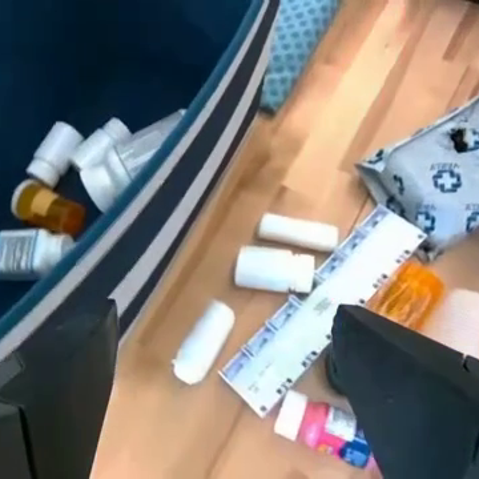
Could you tell me whether the white bottle at (202, 339) would fit into a gap 13 mm wide? Write 1 for yes and 0 for no.
0
The length of the white bottle at (202, 339) is what?
about 82 mm
